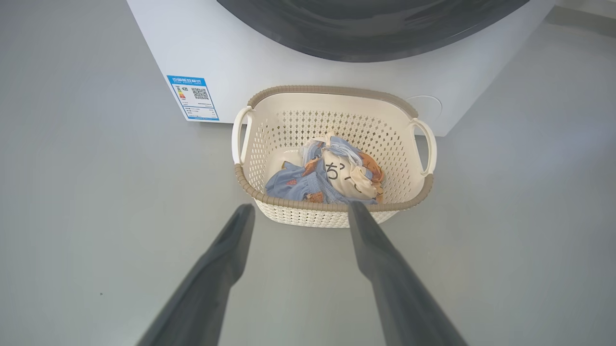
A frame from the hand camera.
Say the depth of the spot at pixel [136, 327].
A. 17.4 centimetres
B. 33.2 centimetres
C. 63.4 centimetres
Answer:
B.
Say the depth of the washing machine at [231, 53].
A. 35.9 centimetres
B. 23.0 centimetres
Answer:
A.
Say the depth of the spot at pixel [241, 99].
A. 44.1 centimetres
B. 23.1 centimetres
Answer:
A.
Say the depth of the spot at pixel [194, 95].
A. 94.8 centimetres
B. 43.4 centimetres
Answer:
B.
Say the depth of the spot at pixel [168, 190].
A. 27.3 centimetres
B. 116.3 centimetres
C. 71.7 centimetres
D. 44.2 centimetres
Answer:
D.
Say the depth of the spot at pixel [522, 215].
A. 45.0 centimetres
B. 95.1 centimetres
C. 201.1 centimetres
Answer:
A.
